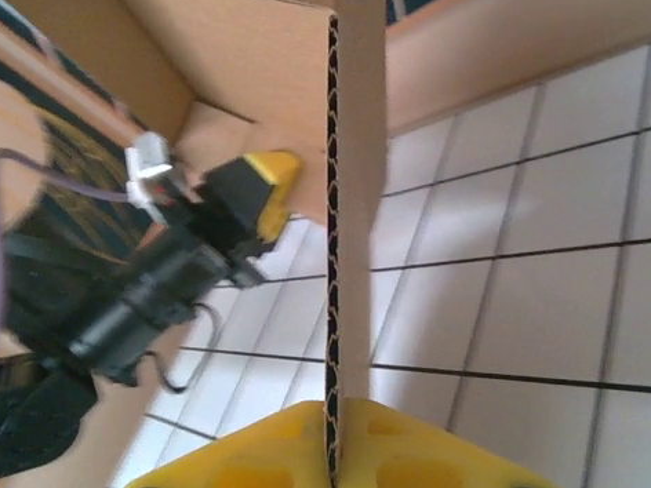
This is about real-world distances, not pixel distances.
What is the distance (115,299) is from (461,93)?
1.444ft

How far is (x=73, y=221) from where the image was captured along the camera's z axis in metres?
0.80

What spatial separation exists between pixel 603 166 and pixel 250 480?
1.364ft

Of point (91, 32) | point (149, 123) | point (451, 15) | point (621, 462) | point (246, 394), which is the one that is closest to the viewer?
point (621, 462)

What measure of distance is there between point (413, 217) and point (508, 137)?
12.0 cm

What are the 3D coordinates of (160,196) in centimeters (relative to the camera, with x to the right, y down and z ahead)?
(-11.4, -3.3, 37.7)

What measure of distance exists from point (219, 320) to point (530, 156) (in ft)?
1.52

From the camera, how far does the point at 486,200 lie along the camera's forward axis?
48.9cm

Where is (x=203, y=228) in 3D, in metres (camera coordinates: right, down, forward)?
(-0.083, -0.011, 0.369)

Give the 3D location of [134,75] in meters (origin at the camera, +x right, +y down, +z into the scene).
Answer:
(-0.126, -0.112, 0.356)

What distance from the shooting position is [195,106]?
1.348 feet

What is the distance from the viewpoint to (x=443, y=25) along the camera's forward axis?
1.812 feet

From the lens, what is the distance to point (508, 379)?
14.63 inches

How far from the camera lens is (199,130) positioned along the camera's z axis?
41.0 centimetres

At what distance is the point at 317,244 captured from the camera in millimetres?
670

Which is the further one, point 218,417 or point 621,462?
point 218,417

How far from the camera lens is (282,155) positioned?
1.280 ft

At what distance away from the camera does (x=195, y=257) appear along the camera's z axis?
363 mm

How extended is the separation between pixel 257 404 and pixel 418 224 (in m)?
0.25

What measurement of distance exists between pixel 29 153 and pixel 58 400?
54.3 centimetres

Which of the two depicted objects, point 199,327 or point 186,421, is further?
point 199,327

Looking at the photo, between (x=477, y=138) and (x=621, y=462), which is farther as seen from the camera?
(x=477, y=138)

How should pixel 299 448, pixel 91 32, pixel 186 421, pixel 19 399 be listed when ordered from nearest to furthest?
pixel 299 448 → pixel 91 32 → pixel 19 399 → pixel 186 421
